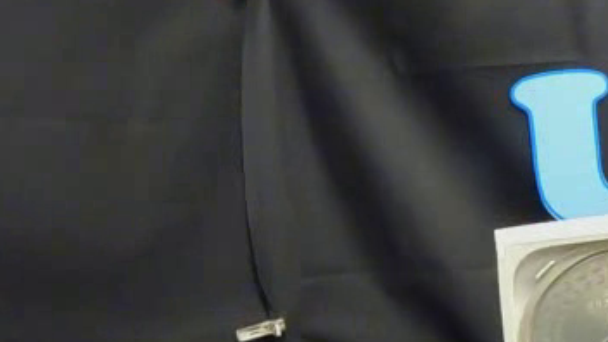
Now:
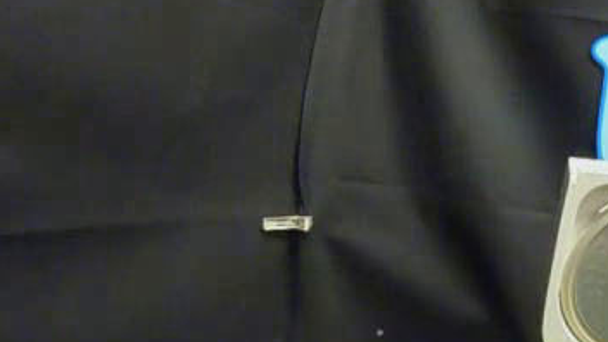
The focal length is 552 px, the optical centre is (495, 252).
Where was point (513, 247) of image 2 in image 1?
[483, 308]
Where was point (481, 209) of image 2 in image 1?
[443, 278]
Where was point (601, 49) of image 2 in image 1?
[520, 93]
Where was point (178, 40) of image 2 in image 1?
[108, 173]
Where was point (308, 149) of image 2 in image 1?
[262, 253]
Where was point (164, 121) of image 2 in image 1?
[116, 255]
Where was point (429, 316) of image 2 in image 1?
out of view
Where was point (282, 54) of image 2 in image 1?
[212, 163]
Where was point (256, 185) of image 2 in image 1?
[221, 300]
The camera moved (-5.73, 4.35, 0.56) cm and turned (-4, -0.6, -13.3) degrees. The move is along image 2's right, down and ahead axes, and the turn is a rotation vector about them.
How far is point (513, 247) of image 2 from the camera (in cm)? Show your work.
In image 1: (483, 308)
Lens distortion: too large to triangulate
Estimated depth ~ 97.3 cm
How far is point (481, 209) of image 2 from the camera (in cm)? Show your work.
In image 1: (443, 278)
Lens distortion: small
Without the rotation = (443, 278) rotated by (4, 0.6, 13.3) degrees = (449, 228)
Shift in x = 449 - 481 = -32 px
Pixels from centre = 449 - 495 = -46 px
Depth = (focal length * move right - pixels from centre * move ahead) / shift = (552 * (-5.73) - (-46) * 0.56) / (-32) = (-3162.96 - (-25.76)) / (-32) = -3137.2 / (-32) = 98.0 cm
